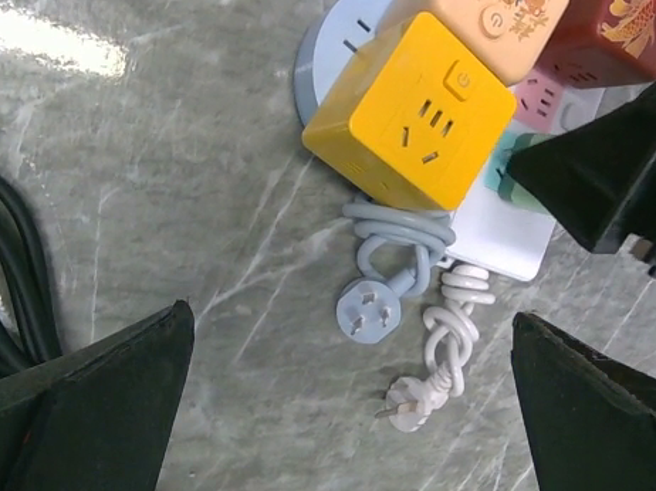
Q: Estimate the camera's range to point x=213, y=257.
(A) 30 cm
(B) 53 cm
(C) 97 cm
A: A
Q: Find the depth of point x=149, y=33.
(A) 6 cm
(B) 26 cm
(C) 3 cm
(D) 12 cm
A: B
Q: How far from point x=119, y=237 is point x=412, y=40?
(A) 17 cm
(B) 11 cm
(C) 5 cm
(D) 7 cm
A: A
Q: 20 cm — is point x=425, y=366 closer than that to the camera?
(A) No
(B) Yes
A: A
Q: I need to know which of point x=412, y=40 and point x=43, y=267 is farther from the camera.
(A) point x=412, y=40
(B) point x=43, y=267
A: B
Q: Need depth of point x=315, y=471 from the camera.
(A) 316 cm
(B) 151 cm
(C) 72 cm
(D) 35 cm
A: D
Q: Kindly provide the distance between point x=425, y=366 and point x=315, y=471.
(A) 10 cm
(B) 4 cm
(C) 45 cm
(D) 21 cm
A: A
